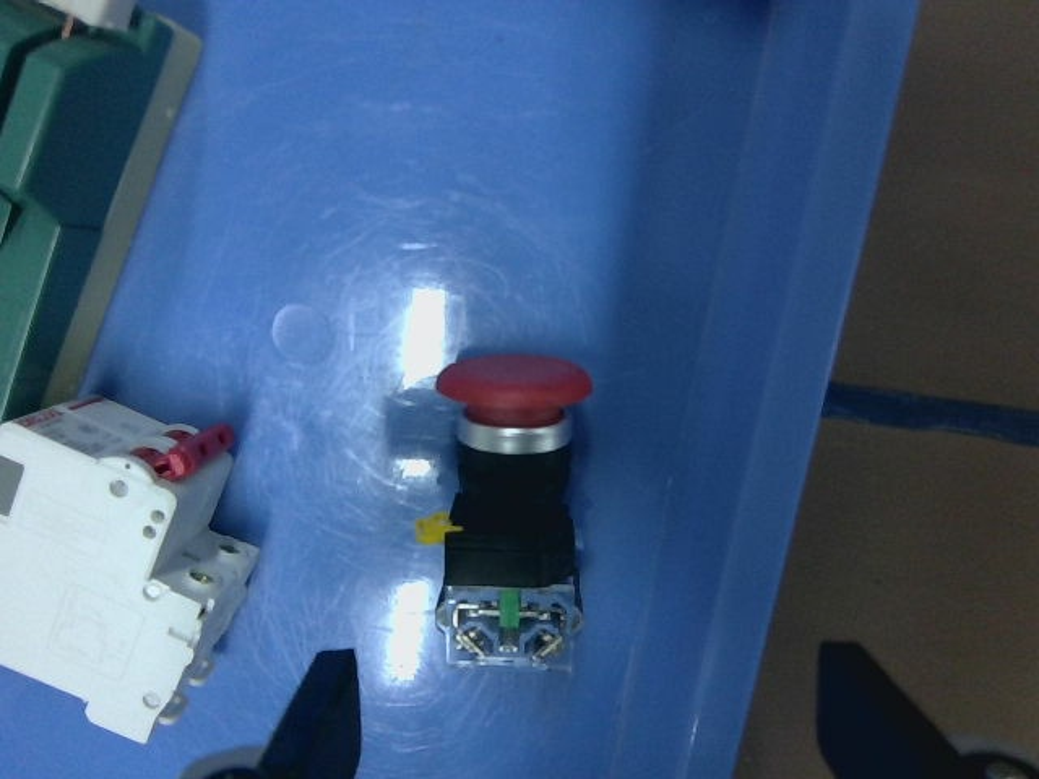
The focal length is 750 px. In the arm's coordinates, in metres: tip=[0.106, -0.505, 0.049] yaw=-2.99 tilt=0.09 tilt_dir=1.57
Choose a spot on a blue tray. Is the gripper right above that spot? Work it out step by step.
Blue tray: pixel (650, 163)
Where the gripper would land: (578, 625)
Offset right in the image ≈ 0.018 m
Offset up in the image ≈ 0.107 m
Image right, in the arm's axes = (cos(yaw), sin(yaw)) = (cos(-2.99), sin(-2.99)) = (-0.989, -0.151)
Image up, in the arm's axes = (-sin(yaw), cos(yaw)) = (0.151, -0.989)
Move = offset right × image right + offset up × image up = 0.018 × (-0.989, -0.151) + 0.107 × (0.151, -0.989) = (-0.002, -0.109) m
Goal = tip + move = (0.106, -0.505) + (-0.002, -0.109) = (0.104, -0.614) m
Distance to move = √((-0.002)² + (-0.109)²) = 0.109 m
Lined up (within 0.02 m)? 0.109 ≥ 0.02, so no
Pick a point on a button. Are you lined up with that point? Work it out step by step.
Button: pixel (512, 505)
Where the gripper would land: (578, 625)
Offset right in the image ≈ -0.015 m
Offset up in the image ≈ 0.028 m
Image right, in the arm's axes = (cos(yaw), sin(yaw)) = (cos(-2.99), sin(-2.99)) = (-0.989, -0.151)
Image up, in the arm's axes = (-sin(yaw), cos(yaw)) = (0.151, -0.989)
Move = offset right × image right + offset up × image up = -0.015 × (-0.989, -0.151) + 0.028 × (0.151, -0.989) = (0.019, -0.025) m
Goal = tip + move = (0.106, -0.505) + (0.019, -0.025) = (0.125, -0.530) m
Distance to move = √(0.019² + (-0.025)²) = 0.031 m
Lined up (within 0.02 m)? 0.031 ≥ 0.02, so no
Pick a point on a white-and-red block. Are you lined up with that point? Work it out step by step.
White-and-red block: pixel (114, 568)
Where the gripper would land: (578, 625)
Offset right in the image ≈ -0.106 m
Offset up in the image ≈ 0.015 m
Image right, in the arm's axes = (cos(yaw), sin(yaw)) = (cos(-2.99), sin(-2.99)) = (-0.989, -0.151)
Image up, in the arm's axes = (-sin(yaw), cos(yaw)) = (0.151, -0.989)
Move = offset right × image right + offset up × image up = -0.106 × (-0.989, -0.151) + 0.015 × (0.151, -0.989) = (0.107, 0.001) m
Goal = tip + move = (0.106, -0.505) + (0.107, 0.001) = (0.213, -0.504) m
Distance to move = √(0.107² + 0.001²) = 0.107 m
Lined up (within 0.02 m)? 0.107 ≥ 0.02, so no
